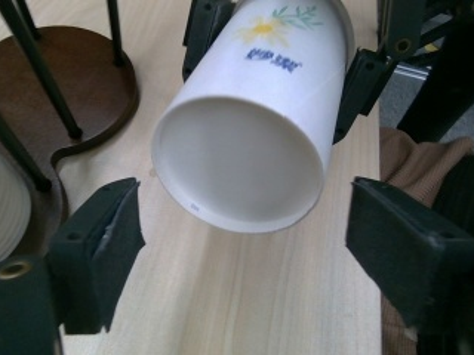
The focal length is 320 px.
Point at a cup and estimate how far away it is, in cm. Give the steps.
Location: (242, 141)
Edge pixels: (179, 93), (334, 126)
Size in the image = √((334 − 179)² + (126 − 93)²) = 158 px
Physical size ≈ 4.7 cm
Distance from the camera = focal length × physical size ÷ size in the image = 320 × 4.7 ÷ 158 = 9.5 cm
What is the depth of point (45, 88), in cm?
15.6
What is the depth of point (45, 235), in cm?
16.9
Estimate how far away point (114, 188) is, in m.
0.093
